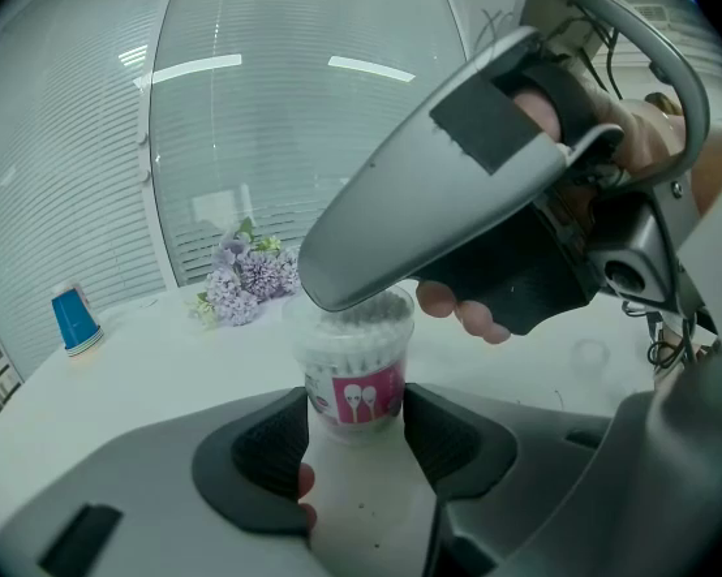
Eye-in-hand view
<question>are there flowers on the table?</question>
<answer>Yes, there's a bunch of flowers lying on the table.</answer>
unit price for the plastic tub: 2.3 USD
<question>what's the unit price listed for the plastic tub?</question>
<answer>2.3 USD</answer>
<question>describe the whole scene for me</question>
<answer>Grey gripper jaws are around a clear plastic tub with a pink label on a white table, and a second hand-held gripper is angled in from the right. Some artificial-looking flowers and a stack of paper cups sit further back. Behind the table are glass panels with blinds.</answer>
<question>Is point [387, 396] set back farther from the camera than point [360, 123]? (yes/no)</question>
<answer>no</answer>
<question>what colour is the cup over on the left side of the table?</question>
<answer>Mostly blue</answer>
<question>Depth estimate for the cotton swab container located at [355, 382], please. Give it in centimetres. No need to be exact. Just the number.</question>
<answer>5</answer>
